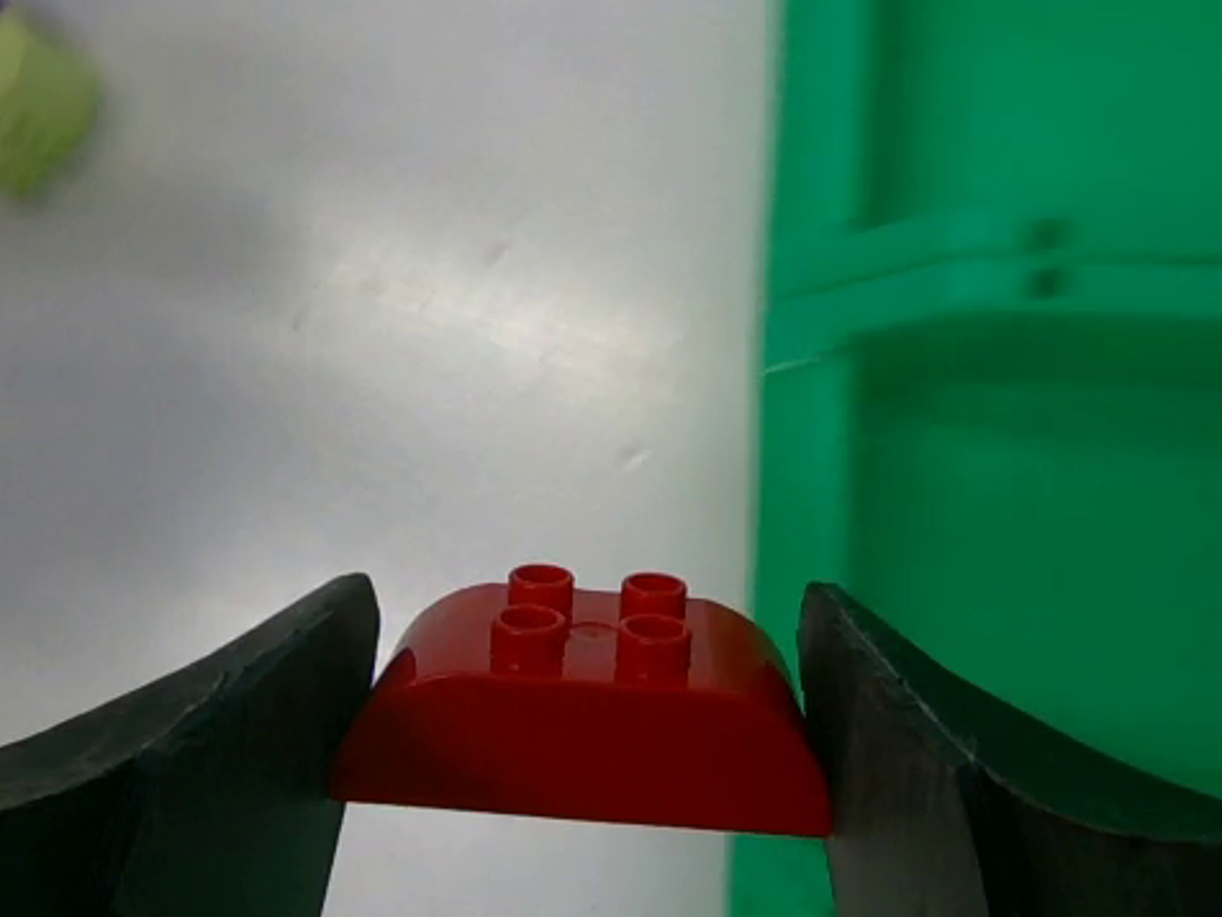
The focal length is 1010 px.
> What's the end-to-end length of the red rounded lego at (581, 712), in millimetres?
51
